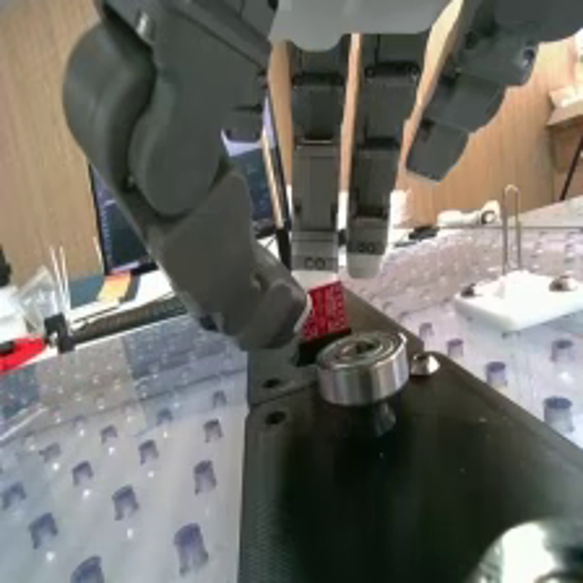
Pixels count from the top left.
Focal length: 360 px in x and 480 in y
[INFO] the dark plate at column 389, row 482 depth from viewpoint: 7 centimetres
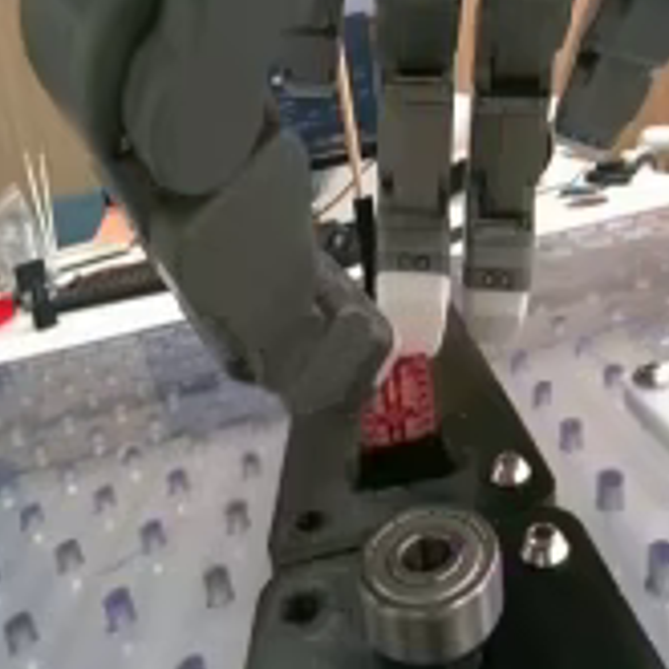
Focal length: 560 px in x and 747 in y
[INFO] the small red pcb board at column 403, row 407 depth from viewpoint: 15 centimetres
